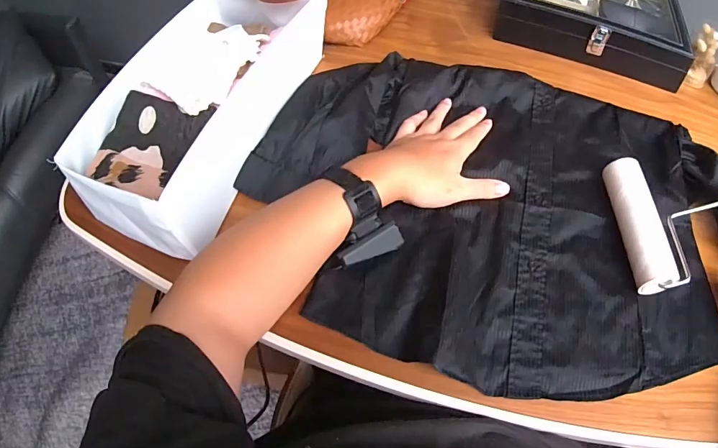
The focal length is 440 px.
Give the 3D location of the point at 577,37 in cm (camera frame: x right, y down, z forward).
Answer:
(32.6, -29.0, 57.6)

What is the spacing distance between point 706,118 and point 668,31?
0.176m

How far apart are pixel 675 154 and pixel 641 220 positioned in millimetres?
157

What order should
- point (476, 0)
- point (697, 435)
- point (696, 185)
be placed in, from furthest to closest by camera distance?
point (476, 0), point (696, 185), point (697, 435)

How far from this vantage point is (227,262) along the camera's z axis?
381 millimetres

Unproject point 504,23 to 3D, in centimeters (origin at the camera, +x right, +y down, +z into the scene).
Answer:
(21.9, -31.9, 62.2)

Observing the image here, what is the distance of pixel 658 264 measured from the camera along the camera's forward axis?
383 millimetres

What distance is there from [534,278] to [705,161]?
316mm

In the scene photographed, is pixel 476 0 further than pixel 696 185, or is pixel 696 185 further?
pixel 476 0

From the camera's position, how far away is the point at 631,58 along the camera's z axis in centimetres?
57.1

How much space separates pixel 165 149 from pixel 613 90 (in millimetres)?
618

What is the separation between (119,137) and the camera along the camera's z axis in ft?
1.592

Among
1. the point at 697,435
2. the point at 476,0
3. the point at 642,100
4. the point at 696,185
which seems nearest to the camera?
the point at 697,435

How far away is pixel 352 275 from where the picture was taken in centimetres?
45.1

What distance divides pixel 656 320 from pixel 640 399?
0.093 metres

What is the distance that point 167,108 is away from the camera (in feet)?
1.650

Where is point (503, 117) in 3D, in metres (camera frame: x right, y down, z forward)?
(0.186, -0.140, 0.543)

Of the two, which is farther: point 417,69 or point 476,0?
point 476,0

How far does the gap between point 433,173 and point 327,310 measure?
7.09 inches

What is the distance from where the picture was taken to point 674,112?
52.5cm

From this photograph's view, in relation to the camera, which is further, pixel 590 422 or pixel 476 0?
pixel 476 0

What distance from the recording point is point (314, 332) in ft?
1.368

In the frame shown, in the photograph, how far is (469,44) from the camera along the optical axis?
629 millimetres
